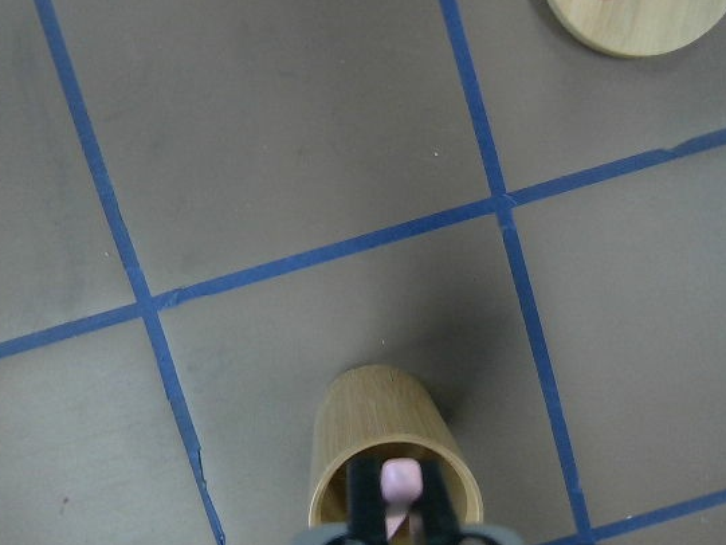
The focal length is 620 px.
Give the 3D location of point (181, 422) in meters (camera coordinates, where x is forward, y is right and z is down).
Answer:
(0.409, -0.120, 0.099)

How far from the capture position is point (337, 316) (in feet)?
1.33

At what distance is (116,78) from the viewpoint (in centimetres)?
38.2

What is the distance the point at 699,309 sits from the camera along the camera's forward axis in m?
0.42

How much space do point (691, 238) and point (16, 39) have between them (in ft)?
1.46

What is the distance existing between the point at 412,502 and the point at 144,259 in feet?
0.98

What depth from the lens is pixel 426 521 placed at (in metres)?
0.13

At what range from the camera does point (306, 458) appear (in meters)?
0.42

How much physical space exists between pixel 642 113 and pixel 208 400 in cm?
33.4

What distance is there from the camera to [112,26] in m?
0.38

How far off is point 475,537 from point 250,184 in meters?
0.31

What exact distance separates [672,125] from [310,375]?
11.11 inches

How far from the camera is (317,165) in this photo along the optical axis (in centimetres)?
39.4

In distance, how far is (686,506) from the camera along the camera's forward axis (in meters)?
0.43

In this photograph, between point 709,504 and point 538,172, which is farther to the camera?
point 709,504

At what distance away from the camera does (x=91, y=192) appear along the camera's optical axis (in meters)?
0.39

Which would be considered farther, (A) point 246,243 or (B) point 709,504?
(B) point 709,504

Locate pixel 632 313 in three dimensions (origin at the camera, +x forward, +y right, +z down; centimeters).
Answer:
(41.5, 17.7, 2.7)

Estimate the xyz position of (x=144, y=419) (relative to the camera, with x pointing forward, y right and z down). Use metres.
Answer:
(0.408, -0.144, 0.097)

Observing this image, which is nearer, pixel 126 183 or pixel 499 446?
pixel 126 183

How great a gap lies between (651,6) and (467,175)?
14.8cm
